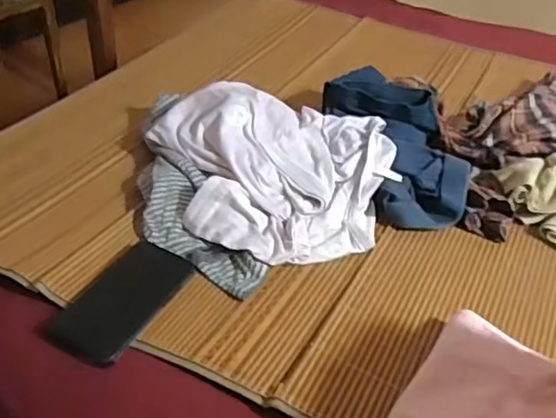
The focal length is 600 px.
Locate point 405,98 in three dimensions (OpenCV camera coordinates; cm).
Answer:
(18.4, -16.1, 88.2)

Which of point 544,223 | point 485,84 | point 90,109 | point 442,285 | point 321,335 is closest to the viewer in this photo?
point 321,335

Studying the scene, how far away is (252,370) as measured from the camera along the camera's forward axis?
566 millimetres

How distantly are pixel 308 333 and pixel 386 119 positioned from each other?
0.39m

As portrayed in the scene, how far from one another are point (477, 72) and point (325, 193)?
55.5 centimetres

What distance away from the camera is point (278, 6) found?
4.226 ft

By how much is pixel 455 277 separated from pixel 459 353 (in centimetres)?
14.9

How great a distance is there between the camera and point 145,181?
0.76m

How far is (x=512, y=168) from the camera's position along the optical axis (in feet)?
2.72

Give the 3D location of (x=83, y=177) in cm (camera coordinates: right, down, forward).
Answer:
(-25.9, -4.2, 79.0)

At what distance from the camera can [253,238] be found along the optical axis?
69.0 centimetres

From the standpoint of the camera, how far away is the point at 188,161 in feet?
2.57

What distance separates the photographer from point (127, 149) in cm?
84.1

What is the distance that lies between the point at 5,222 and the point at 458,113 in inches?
29.56

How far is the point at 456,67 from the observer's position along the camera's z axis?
1.17 m

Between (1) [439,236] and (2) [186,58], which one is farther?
(2) [186,58]

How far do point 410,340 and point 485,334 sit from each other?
0.238 ft

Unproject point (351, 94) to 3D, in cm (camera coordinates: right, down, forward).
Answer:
(10.9, -17.0, 89.7)

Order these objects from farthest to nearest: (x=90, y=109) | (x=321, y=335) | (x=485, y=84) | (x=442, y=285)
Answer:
(x=485, y=84)
(x=90, y=109)
(x=442, y=285)
(x=321, y=335)

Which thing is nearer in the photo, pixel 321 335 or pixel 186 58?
pixel 321 335

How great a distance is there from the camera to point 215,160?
30.68 inches

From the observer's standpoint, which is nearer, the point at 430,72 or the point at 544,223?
the point at 544,223

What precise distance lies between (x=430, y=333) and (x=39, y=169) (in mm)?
545
